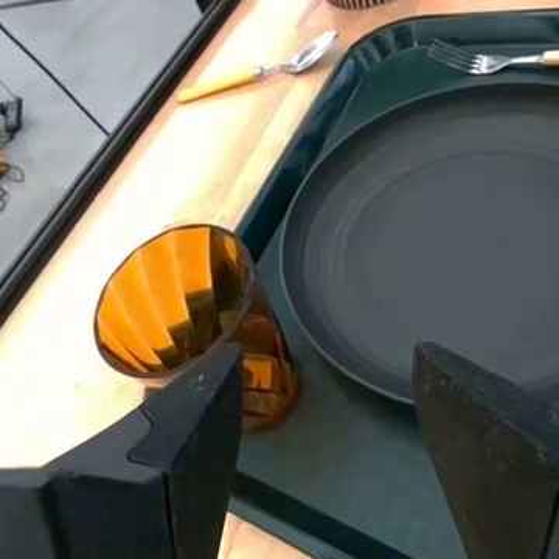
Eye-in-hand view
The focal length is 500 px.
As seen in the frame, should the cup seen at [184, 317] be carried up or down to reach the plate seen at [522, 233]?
Up

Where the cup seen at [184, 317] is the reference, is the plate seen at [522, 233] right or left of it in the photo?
Right

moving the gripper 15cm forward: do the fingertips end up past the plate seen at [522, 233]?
Nope

